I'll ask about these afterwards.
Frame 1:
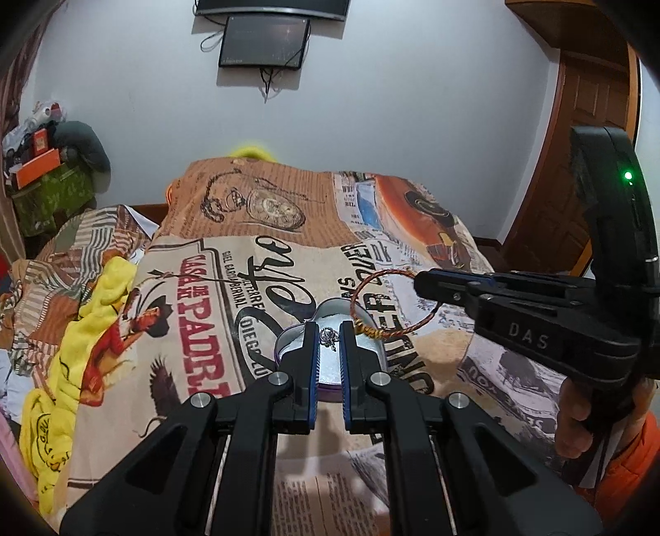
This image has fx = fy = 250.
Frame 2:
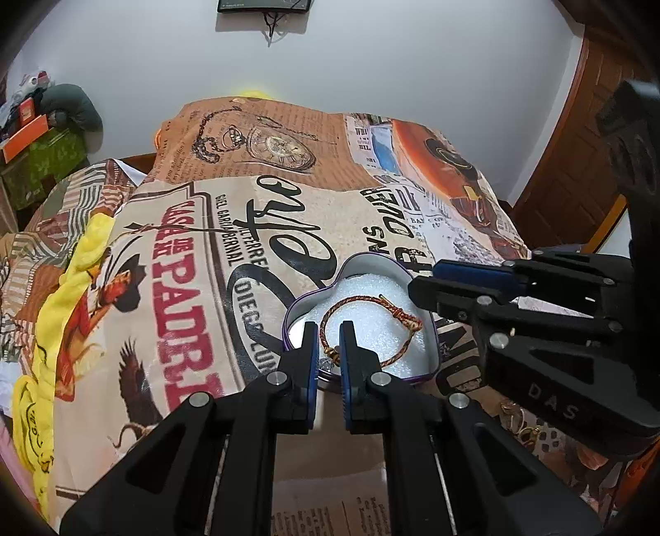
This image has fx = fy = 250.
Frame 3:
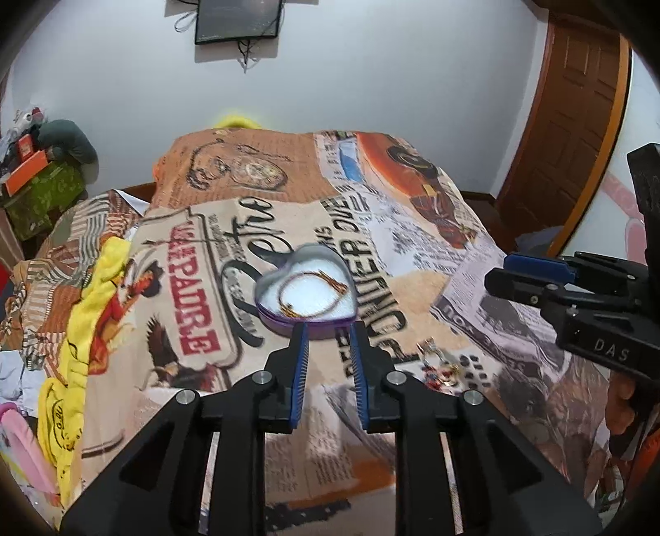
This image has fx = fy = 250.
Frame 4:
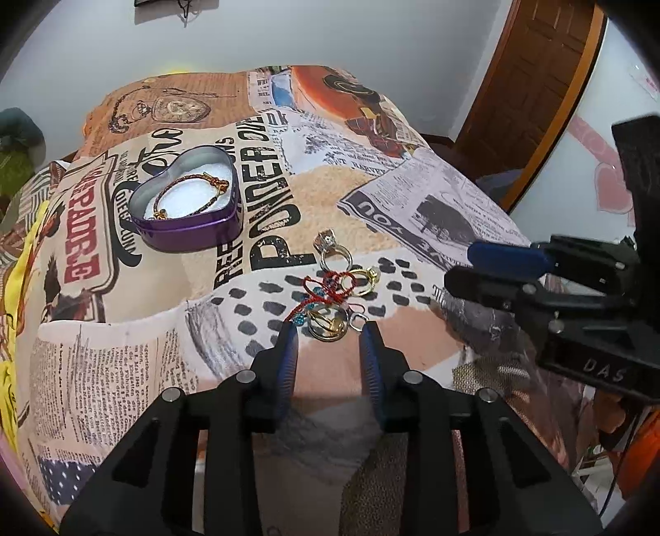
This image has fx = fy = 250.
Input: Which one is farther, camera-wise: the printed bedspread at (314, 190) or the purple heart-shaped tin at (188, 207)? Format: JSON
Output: {"result": "printed bedspread"}
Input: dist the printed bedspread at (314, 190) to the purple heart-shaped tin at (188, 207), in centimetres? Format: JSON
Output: {"result_cm": 10.4}
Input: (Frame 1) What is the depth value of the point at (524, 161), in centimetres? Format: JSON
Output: {"result_cm": 151.9}
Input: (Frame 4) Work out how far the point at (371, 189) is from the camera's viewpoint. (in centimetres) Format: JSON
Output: {"result_cm": 23.7}
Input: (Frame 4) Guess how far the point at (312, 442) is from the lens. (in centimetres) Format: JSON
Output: {"result_cm": 8.9}
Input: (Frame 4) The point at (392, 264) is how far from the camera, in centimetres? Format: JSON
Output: {"result_cm": 17.0}
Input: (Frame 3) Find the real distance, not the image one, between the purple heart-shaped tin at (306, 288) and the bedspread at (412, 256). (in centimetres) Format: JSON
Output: {"result_cm": 14.5}
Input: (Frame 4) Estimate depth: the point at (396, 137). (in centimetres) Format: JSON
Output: {"result_cm": 48.5}
